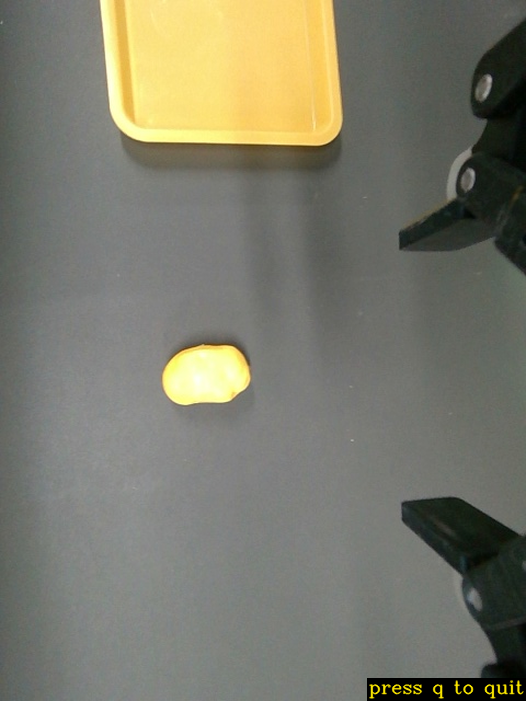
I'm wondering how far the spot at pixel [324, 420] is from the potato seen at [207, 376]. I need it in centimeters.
I'd say 16.7 cm.
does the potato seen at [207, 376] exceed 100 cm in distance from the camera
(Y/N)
N.
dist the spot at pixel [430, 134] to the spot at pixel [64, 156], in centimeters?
That's roughly 45.6 cm.
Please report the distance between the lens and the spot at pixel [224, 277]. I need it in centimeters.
49.5 cm or so.
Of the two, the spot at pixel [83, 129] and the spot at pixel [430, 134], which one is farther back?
The spot at pixel [430, 134] is the farther one.
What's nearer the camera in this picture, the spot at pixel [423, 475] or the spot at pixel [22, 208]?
The spot at pixel [22, 208] is nearer the lens.
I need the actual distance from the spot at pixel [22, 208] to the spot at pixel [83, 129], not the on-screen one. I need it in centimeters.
About 10.9 cm, straight-line.
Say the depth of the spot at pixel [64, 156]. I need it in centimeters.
Approximately 45.6 cm.
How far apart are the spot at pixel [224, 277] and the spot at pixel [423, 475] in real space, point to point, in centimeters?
36.0 cm
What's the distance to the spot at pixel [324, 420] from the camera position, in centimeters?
The spot at pixel [324, 420] sits about 52.1 cm away.
